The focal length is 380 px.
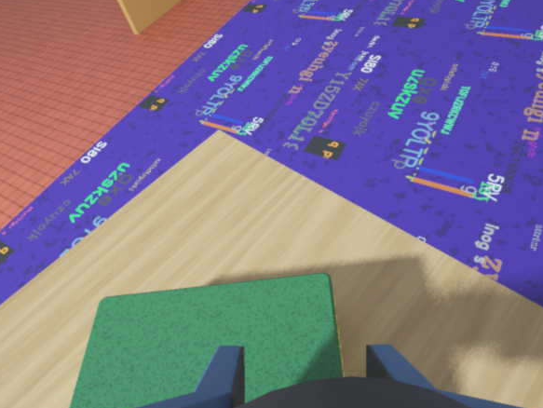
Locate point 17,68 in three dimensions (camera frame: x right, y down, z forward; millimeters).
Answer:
(-1445, -771, 2193)

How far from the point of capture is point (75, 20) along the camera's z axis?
96.84 inches

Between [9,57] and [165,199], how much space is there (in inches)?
106.53

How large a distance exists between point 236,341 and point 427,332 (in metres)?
0.080

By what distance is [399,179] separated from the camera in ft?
0.687

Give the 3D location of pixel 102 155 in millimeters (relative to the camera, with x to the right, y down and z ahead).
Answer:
(-121, -35, 276)

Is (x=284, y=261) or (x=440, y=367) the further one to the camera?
(x=284, y=261)

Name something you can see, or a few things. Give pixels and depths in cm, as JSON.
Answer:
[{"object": "sponge", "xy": [188, 332], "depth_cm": 14.8}]

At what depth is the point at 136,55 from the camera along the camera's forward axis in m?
2.006

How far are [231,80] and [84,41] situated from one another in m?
2.366

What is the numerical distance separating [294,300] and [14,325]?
0.155 metres

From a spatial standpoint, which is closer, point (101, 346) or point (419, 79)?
point (101, 346)

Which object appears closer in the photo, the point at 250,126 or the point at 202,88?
the point at 250,126

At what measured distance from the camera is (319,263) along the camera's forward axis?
0.187m

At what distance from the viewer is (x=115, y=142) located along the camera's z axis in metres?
0.282

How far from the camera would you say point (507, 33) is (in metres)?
0.271

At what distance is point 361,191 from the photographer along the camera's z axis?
0.209m

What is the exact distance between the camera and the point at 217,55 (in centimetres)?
33.1
